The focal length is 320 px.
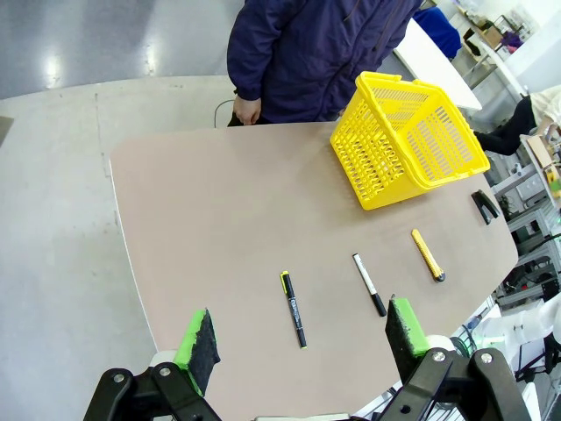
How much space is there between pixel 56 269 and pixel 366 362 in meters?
1.216

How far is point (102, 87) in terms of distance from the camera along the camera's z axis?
146.0 cm

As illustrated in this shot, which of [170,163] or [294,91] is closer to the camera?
[170,163]

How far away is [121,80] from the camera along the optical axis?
5.027 feet

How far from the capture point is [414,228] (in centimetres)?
73.1

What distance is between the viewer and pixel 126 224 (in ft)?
1.484

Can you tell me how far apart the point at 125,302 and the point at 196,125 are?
3.258ft

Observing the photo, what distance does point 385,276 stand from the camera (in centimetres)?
63.6

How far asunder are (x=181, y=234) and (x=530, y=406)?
150.7cm

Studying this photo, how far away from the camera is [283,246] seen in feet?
1.833

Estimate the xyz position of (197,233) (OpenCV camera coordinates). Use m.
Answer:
(-0.140, 0.013, 0.498)

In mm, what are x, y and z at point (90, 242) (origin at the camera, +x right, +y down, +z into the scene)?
(-823, 73, 1174)

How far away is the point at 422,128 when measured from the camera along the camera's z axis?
2.581ft

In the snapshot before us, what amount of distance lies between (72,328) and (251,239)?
99.6cm

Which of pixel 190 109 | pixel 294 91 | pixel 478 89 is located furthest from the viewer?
pixel 478 89

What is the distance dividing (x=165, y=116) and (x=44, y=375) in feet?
4.582

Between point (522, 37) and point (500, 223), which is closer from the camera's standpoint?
point (500, 223)

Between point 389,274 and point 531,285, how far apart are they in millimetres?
2374

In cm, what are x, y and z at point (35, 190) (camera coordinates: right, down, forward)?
(-113.1, -15.7, 112.1)

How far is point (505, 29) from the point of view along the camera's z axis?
2.530 meters

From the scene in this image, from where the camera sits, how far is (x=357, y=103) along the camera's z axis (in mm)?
581

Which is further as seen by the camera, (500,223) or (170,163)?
(500,223)

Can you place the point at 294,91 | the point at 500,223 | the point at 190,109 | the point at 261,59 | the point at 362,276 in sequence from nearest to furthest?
the point at 362,276
the point at 261,59
the point at 294,91
the point at 500,223
the point at 190,109
